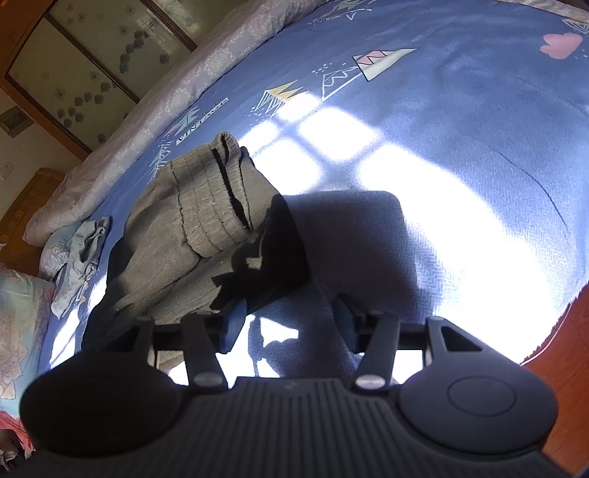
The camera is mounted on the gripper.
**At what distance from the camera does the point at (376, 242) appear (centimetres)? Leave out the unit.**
16.1

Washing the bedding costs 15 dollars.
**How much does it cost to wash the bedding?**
Washing the bedding costs 15 dollars.

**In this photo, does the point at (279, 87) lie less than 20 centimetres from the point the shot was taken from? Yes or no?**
no

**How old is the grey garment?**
The photo can't show how old the garment is, so I can't tell.

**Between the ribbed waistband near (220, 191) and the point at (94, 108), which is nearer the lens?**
ribbed waistband near (220, 191)

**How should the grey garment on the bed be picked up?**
Pinch a fold and lift gently.

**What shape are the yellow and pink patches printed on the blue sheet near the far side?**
They are roughly triangular.

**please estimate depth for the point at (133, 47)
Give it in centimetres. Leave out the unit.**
151.1

